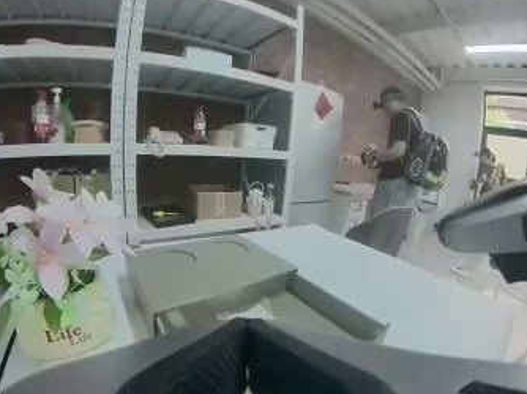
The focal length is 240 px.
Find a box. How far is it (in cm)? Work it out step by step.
Position in the image: (209, 202)
Endpoints: (188, 201), (240, 201)
Size in the image = 240 − 188 = 52 px
True size ≈ 30.7 cm
Depth = focal length × true size / size in the image = 240 × 30.7 / 52 = 141.7 cm
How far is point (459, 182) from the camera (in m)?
3.33
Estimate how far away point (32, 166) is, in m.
1.23
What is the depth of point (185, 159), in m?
1.77
